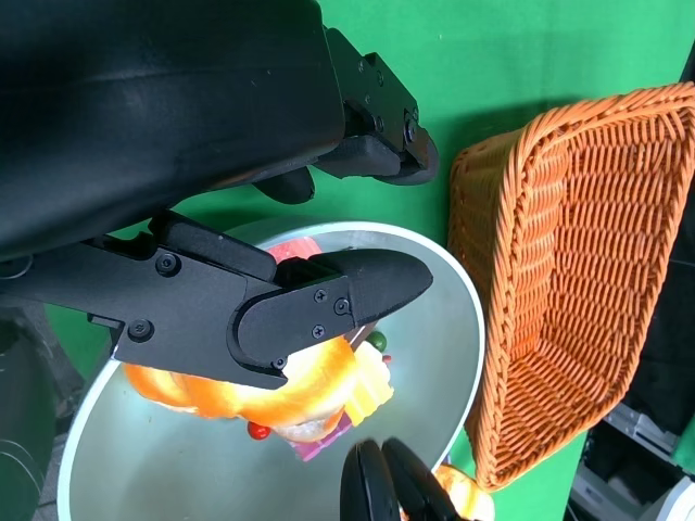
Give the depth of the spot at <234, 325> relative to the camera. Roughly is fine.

Somewhere near 10 centimetres.

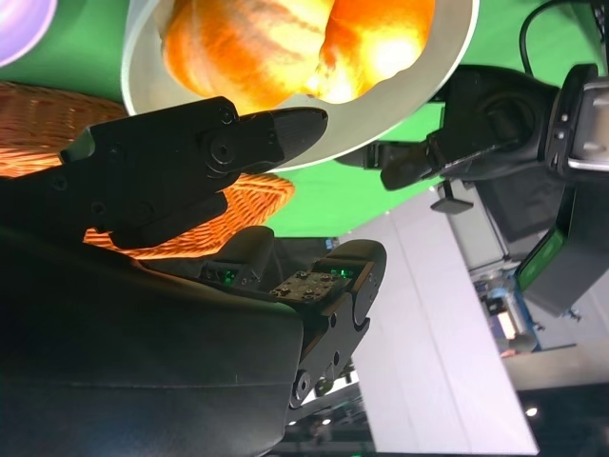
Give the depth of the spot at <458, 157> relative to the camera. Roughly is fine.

Somewhere near 25 centimetres.

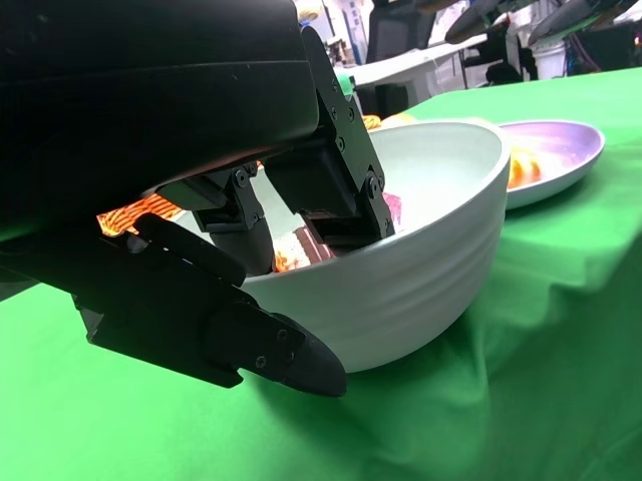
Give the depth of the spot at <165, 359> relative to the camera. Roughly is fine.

Somewhere near 10 centimetres.

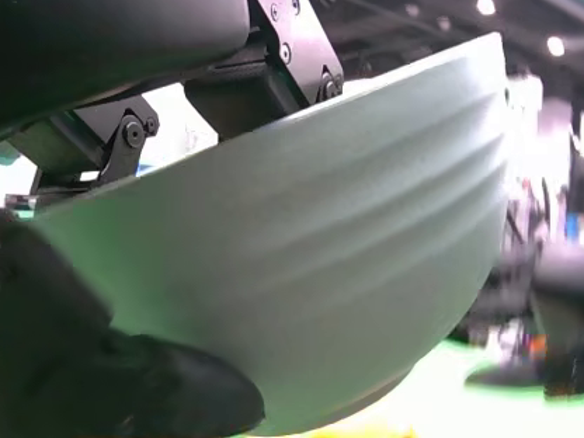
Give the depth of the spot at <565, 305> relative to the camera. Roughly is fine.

Somewhere near 30 centimetres.

